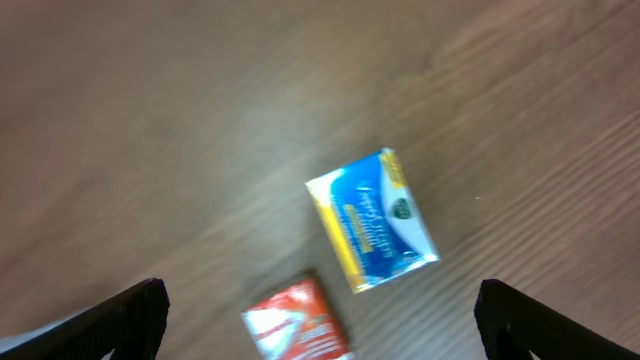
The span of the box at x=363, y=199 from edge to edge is 8.3 cm.
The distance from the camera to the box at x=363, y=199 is 29.7 cm.
